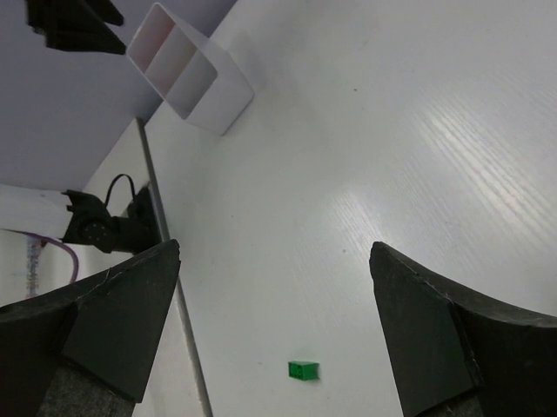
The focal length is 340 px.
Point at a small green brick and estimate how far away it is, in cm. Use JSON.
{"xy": [305, 371], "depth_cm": 35.8}
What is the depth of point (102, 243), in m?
0.55
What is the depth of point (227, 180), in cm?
52.6
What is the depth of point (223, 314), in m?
0.48
